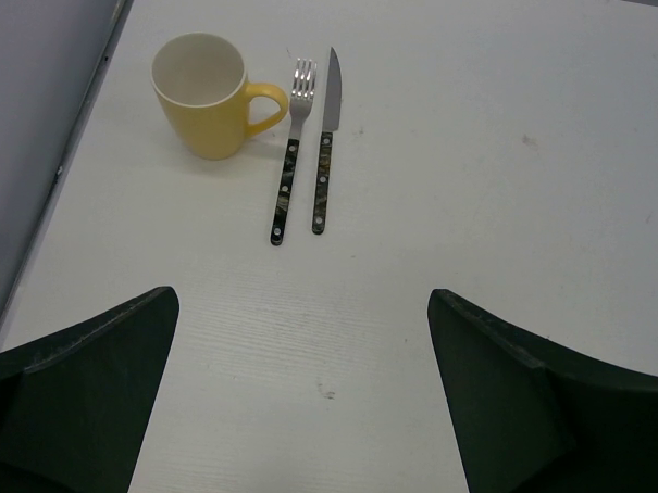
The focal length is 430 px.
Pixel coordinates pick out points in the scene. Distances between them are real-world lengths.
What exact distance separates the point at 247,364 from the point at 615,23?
62.1 cm

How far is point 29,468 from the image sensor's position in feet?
0.240

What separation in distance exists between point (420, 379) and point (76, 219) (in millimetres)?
356

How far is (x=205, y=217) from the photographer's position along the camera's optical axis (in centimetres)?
41.3

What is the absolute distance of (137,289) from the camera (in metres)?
0.384

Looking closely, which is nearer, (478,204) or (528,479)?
(528,479)

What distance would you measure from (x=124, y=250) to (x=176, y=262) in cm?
5.1

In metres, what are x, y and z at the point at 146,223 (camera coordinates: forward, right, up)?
(0.406, -0.177, 0.023)

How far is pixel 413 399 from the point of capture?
1.229ft

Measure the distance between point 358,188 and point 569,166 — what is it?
9.42 inches

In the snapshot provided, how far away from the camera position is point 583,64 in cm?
52.6

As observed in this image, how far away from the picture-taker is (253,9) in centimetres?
50.7

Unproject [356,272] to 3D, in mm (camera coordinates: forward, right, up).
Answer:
(408, 26, -24)

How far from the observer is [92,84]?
0.464 metres

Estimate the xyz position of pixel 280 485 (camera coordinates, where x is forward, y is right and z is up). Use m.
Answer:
(0.342, -0.040, -0.195)

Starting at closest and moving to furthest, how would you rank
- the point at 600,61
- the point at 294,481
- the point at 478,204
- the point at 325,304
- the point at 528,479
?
the point at 528,479, the point at 294,481, the point at 325,304, the point at 478,204, the point at 600,61

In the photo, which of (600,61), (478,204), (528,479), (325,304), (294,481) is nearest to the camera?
(528,479)

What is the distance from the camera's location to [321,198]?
42.4cm

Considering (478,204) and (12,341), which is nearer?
(12,341)

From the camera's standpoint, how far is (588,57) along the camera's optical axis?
531 millimetres

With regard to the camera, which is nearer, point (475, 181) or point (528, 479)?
point (528, 479)

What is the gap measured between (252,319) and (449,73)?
0.362 metres

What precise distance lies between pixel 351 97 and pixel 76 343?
0.437m
